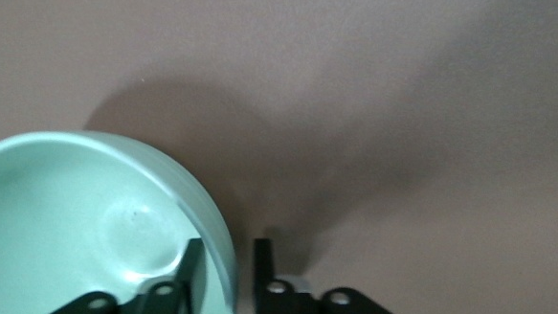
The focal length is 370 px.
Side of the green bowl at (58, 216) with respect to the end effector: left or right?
left

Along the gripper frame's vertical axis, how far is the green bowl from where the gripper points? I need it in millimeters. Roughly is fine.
up: 10 mm

